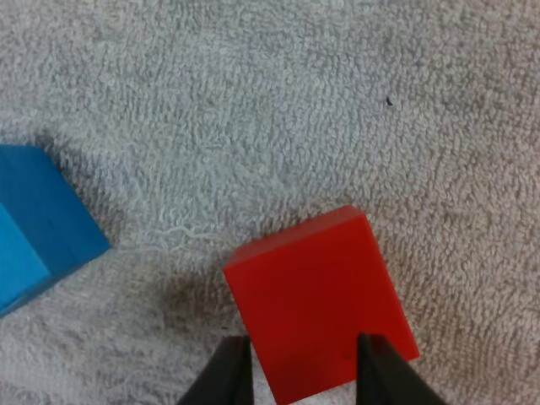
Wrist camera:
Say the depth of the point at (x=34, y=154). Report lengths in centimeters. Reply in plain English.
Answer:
Measured from the camera, the point at (x=34, y=154) is 15.8 centimeters away.
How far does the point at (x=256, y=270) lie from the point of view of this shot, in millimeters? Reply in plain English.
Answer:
The camera sees the point at (x=256, y=270) at a depth of 135 millimeters.
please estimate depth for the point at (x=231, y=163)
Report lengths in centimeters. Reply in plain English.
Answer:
Along the camera's viewing axis, the point at (x=231, y=163) is 16.5 centimeters out.
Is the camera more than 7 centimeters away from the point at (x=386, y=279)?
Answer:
yes
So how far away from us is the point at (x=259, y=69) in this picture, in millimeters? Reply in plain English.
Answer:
In this image, the depth of the point at (x=259, y=69) is roughly 162 millimeters.
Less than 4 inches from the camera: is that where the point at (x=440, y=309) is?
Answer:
no
